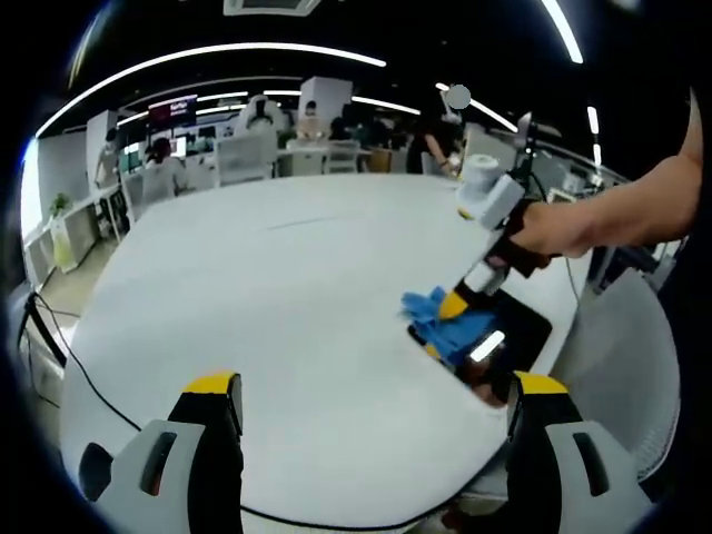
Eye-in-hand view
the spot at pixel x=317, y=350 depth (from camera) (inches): 10.1
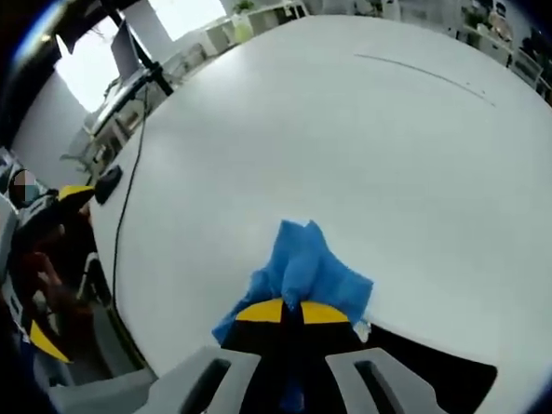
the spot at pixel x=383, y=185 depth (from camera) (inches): 5.9
